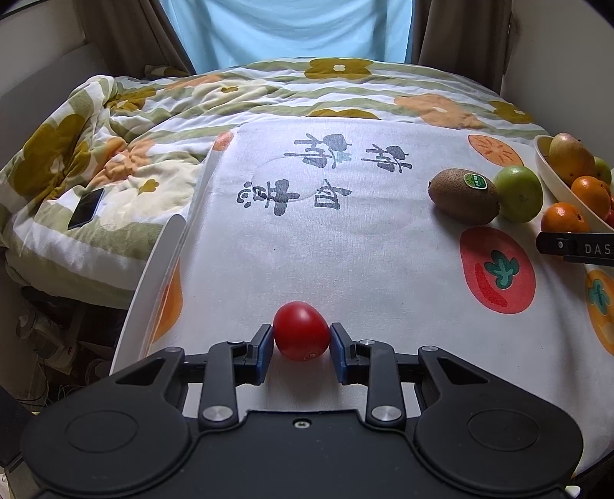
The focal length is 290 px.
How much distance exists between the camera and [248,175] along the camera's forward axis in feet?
0.87

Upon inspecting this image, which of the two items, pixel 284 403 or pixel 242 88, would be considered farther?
pixel 242 88

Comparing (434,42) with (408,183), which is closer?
(408,183)

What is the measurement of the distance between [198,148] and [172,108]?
0.34 m

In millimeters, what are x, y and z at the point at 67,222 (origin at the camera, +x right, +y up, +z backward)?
(-566, 107, -514)

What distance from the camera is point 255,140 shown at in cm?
30.7

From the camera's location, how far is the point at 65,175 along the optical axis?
0.59 meters

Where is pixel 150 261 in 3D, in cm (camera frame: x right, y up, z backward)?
(-9.3, 0.3, -15.9)

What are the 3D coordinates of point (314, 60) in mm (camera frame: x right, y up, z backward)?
(54, 888, -999)

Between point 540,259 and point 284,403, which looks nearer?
point 284,403

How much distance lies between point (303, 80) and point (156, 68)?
95.3 centimetres

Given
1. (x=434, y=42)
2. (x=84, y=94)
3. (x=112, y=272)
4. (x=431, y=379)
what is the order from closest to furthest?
(x=431, y=379), (x=112, y=272), (x=84, y=94), (x=434, y=42)

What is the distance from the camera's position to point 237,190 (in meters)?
0.25

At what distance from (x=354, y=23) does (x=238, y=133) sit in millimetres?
1388

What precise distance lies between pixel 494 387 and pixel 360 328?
111mm

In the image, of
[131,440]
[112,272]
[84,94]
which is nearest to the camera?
[131,440]

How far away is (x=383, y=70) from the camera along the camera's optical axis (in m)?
0.92

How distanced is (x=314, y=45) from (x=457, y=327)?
1.59 m

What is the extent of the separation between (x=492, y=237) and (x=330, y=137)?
20.3 cm

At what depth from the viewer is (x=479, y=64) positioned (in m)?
1.01

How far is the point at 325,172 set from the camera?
10.39 inches

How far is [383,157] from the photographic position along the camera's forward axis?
278 mm

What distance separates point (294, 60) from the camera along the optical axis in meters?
1.00
